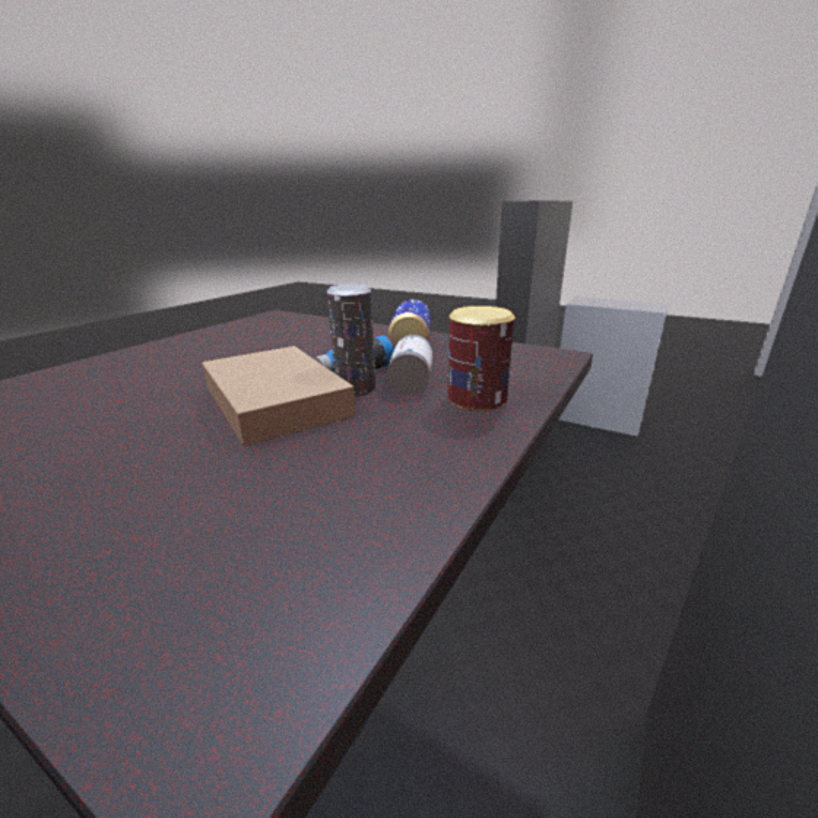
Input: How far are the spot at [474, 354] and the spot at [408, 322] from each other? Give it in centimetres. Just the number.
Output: 24.3
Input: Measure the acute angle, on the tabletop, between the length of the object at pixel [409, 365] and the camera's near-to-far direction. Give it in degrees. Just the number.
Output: 5
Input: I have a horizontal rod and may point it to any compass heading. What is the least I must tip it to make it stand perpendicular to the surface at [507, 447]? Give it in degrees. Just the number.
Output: 90
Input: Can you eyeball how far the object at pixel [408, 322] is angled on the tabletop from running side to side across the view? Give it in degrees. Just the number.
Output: 86
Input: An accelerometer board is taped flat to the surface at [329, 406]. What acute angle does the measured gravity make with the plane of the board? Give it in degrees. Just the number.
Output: 0
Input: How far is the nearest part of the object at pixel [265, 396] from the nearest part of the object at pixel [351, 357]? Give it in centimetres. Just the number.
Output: 1.1
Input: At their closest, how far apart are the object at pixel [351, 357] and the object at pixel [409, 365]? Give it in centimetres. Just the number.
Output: 1.8
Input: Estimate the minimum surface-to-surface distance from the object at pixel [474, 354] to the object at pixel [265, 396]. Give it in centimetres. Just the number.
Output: 11.7
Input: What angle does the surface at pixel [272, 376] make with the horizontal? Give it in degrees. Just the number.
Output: 0
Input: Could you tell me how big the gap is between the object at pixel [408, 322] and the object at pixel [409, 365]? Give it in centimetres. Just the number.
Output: 4.3
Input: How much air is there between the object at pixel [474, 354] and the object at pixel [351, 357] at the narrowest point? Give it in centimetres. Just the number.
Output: 9.7
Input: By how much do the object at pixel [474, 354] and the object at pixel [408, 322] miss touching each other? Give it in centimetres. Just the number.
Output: 16.5
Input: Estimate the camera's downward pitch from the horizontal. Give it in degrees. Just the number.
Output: 25
